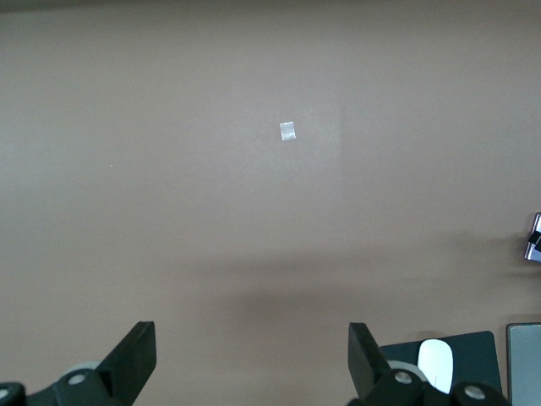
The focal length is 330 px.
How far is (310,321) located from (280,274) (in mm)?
103

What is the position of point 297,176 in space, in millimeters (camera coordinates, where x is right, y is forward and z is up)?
(44, 576, 53)

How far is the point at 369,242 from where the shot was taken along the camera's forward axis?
576 mm

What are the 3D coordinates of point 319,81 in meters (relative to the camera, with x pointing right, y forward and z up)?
(0.080, 0.561, 0.215)

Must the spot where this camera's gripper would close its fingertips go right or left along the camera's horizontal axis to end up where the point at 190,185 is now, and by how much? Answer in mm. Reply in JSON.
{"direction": "left", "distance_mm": 138}

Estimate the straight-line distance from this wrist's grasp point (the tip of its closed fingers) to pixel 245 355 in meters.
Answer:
0.489

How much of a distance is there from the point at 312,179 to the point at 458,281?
313 mm

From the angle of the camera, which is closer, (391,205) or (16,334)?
(391,205)

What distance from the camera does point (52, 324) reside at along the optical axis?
2.037 ft

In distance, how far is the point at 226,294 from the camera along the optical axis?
0.597 m

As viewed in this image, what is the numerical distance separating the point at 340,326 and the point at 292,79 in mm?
446

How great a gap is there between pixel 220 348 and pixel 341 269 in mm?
266

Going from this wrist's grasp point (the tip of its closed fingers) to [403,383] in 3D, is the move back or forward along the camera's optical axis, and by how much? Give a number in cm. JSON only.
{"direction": "back", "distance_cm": 6.4}

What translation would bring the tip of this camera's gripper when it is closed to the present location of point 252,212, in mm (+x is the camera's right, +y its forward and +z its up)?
(-27, 420, 51)

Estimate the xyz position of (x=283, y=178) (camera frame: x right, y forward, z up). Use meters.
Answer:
(0.018, 0.577, 0.050)

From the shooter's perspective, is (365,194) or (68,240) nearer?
(365,194)

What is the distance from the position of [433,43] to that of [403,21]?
6.2 cm

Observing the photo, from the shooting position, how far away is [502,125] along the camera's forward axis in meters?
0.549

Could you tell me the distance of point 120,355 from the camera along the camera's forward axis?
0.120 meters

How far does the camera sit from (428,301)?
0.577m

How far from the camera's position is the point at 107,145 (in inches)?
23.27

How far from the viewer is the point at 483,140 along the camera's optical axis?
0.553 meters

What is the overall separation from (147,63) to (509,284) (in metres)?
0.744

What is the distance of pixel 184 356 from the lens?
0.609 metres
